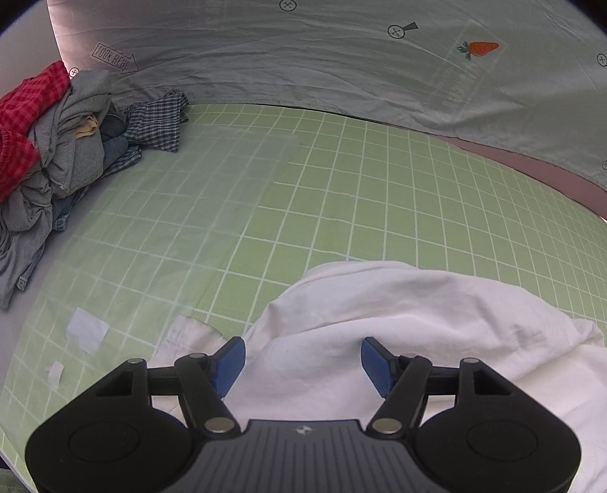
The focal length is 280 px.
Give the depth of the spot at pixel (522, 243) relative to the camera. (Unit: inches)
12.9 in
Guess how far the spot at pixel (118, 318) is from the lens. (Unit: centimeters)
25.0 cm
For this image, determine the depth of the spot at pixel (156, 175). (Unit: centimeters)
36.5 cm
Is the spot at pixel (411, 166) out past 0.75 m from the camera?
No
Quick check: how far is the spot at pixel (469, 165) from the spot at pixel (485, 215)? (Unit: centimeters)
13.0 cm
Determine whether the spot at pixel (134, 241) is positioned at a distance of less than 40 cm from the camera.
Yes
